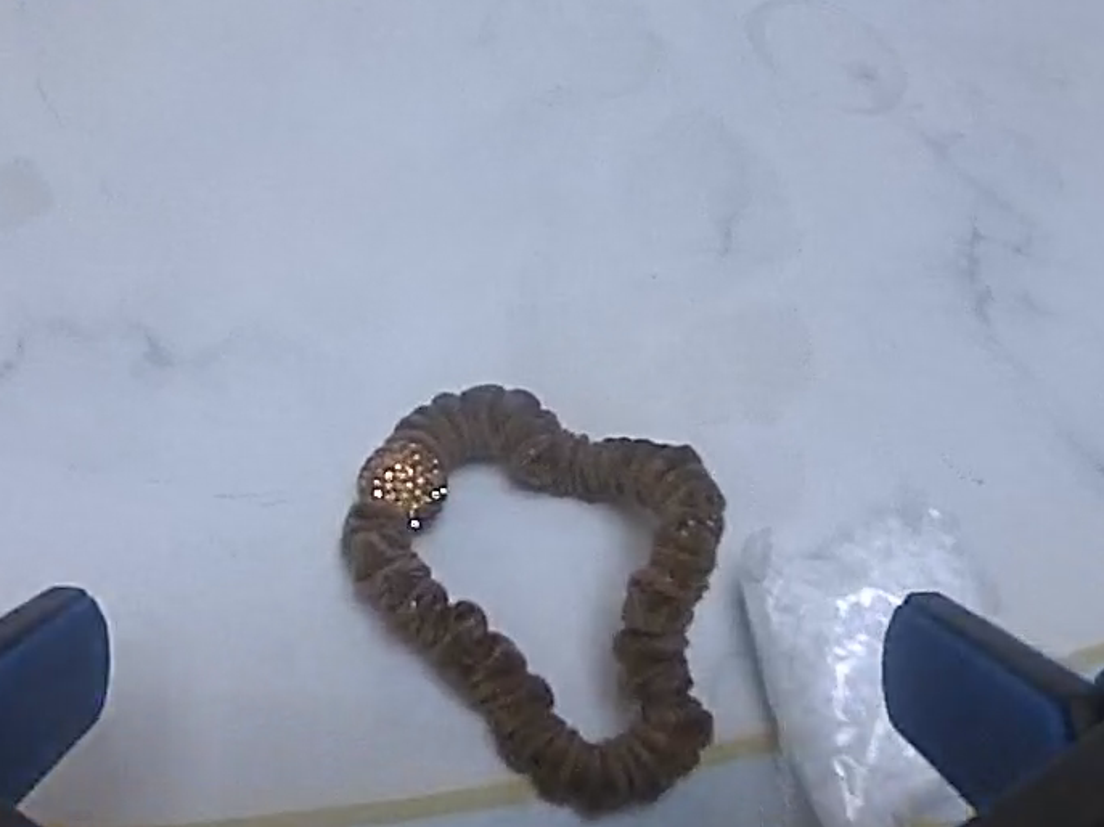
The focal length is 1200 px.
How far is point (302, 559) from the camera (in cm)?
20.2
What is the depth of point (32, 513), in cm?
19.6
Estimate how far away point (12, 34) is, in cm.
25.6
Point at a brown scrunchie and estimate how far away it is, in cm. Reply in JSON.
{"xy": [507, 427], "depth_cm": 21.0}
